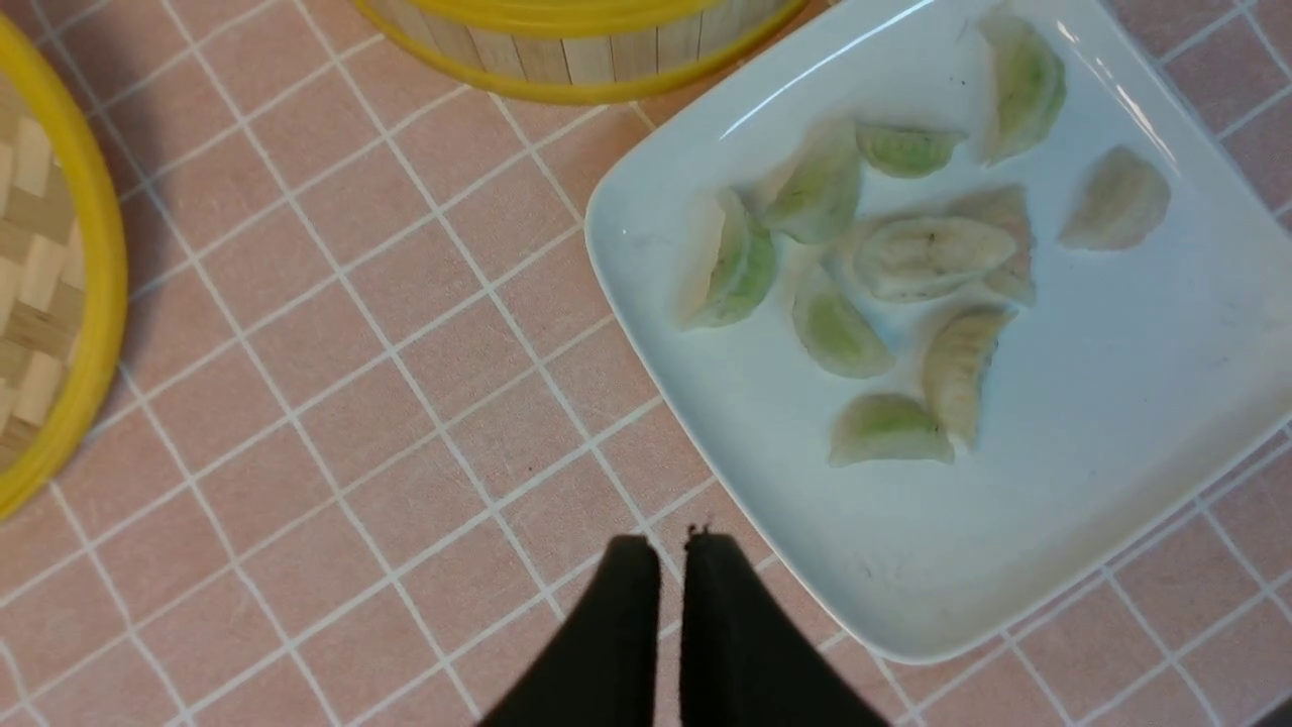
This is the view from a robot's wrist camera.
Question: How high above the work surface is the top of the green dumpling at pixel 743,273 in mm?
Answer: 23

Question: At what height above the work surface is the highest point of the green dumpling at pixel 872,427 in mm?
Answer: 17

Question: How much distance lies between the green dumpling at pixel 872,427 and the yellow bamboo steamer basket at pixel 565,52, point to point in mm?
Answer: 185

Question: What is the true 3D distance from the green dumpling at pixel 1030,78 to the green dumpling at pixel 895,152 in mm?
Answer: 58

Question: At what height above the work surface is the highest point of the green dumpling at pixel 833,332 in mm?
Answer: 18

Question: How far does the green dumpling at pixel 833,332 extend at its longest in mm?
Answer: 45

